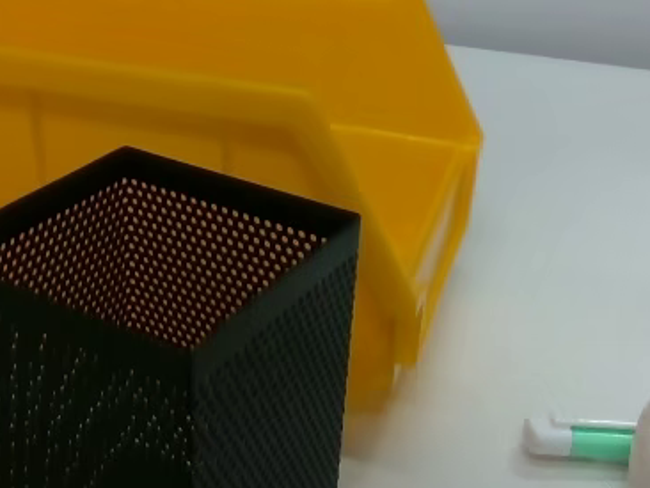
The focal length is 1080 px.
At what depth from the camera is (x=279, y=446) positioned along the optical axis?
0.813 ft

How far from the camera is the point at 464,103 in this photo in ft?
1.38

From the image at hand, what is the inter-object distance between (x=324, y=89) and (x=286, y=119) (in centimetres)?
13.5

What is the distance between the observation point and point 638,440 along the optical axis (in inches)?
12.72

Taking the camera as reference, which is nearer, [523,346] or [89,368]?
[89,368]

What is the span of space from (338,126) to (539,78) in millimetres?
284

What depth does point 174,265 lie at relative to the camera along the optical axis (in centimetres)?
28.5

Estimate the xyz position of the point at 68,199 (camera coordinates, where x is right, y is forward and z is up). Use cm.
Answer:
(-6.3, 26.2, 1.1)

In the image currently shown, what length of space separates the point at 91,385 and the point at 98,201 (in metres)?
0.07

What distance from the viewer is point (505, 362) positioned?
401 millimetres

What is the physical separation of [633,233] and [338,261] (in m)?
0.29

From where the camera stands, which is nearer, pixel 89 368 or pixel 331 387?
pixel 89 368

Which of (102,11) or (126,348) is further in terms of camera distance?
(102,11)

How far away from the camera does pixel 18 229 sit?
0.817 ft

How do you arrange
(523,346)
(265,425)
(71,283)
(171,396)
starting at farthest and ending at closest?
(523,346), (71,283), (265,425), (171,396)

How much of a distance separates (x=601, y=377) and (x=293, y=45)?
0.552 ft

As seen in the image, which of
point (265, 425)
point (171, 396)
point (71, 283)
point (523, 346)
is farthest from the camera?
point (523, 346)

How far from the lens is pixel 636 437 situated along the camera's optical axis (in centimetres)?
32.6

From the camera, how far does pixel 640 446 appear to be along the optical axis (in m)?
0.32

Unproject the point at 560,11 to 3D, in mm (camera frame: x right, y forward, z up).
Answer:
(154, 742, 154)

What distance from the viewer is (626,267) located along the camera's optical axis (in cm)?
47.3

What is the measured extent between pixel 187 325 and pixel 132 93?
0.227ft

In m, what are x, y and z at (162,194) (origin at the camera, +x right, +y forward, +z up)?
(-0.042, 0.278, 0.013)
